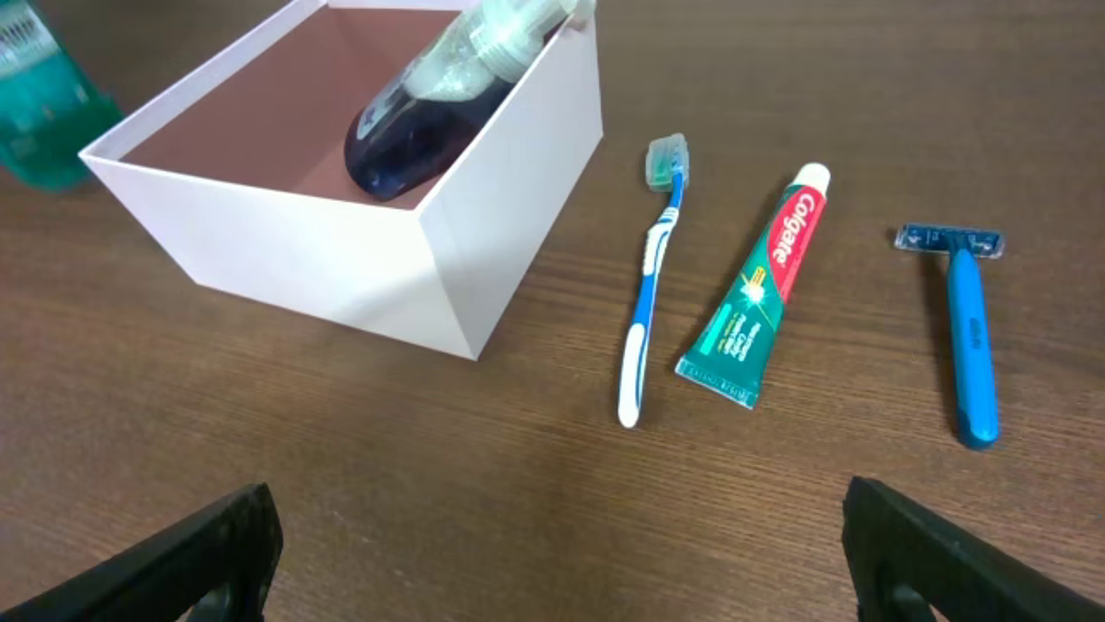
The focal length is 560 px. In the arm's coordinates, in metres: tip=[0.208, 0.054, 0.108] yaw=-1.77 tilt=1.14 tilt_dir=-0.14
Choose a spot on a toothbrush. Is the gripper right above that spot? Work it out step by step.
Toothbrush: pixel (669, 156)
Where the gripper would land: below the image
Offset right in the image: about 0.056 m
Offset up in the image: about 0.245 m
Image right, in the arm's axes = (cos(yaw), sin(yaw)) = (cos(-1.77), sin(-1.77)) = (-0.198, -0.980)
Image up, in the arm's axes = (-sin(yaw), cos(yaw)) = (0.980, -0.198)
Move = offset right * image right + offset up * image up = 0.056 * (-0.198, -0.980) + 0.245 * (0.980, -0.198) = (0.229, -0.103) m
New position = tip + move = (0.208, 0.054) + (0.229, -0.103) = (0.437, -0.049) m
Distance to move = sqrt(0.229^2 + (-0.103)^2) = 0.251 m
Lined up (within 0.02 m)? 0.251 >= 0.02, so no
